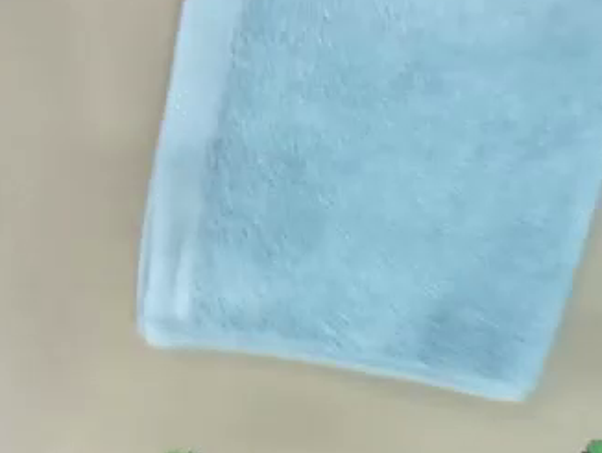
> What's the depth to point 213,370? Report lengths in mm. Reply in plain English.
From where the picture was taken, point 213,370 is about 283 millimeters away.
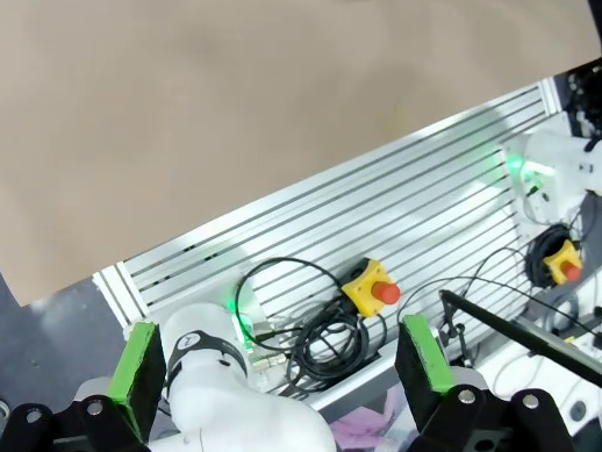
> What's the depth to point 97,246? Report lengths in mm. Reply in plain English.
From where the picture was taken, point 97,246 is about 524 millimeters away.
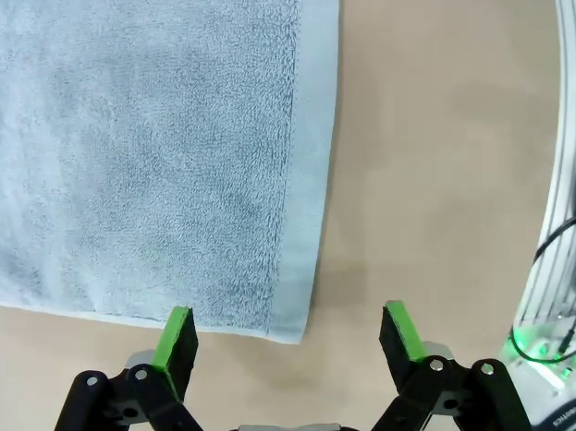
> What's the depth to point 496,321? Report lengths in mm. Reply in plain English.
From where the picture was taken, point 496,321 is about 181 millimeters away.
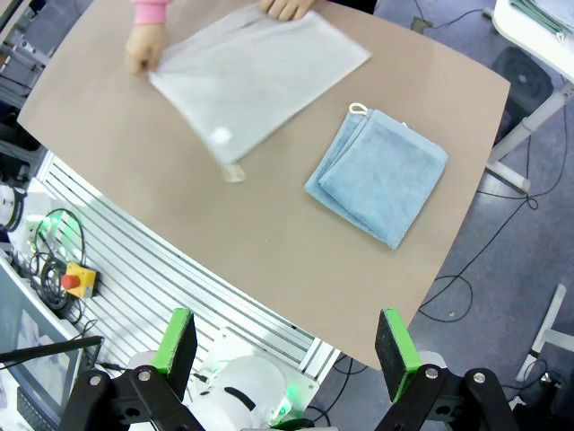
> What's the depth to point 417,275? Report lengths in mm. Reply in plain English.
From where the picture was taken, point 417,275 is about 489 millimeters away.
